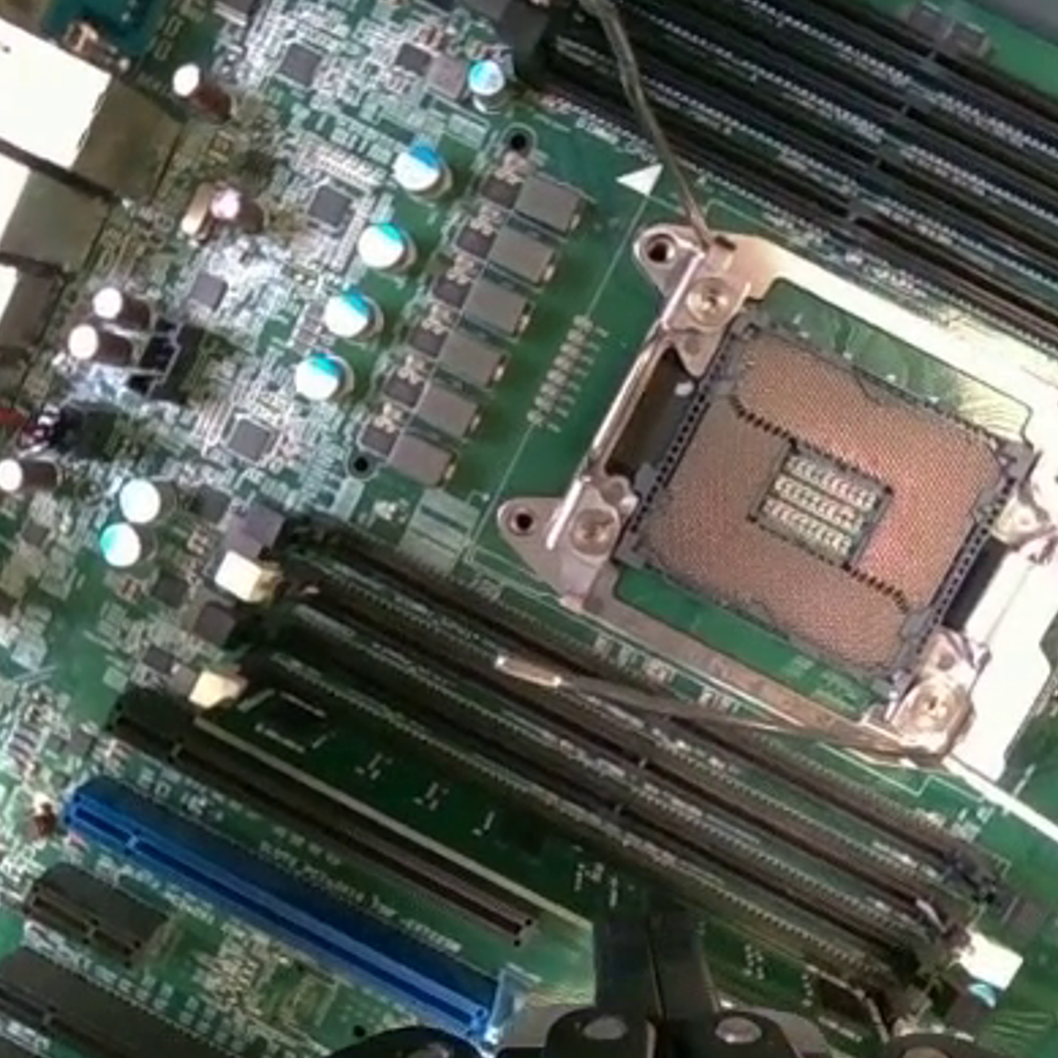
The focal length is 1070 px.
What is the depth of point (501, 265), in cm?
19.3
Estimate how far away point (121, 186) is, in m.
0.195
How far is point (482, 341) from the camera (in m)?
0.197
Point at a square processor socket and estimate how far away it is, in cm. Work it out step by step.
Location: (820, 501)
Edge pixels: (678, 433), (967, 572)
Span in the image = √((967 − 678)² + (572 − 433)²) = 321 px
Actual span ≈ 5.9 cm
Distance = focal length × actual span ÷ span in the image = 1070 × 5.9 ÷ 321 = 19.7 cm
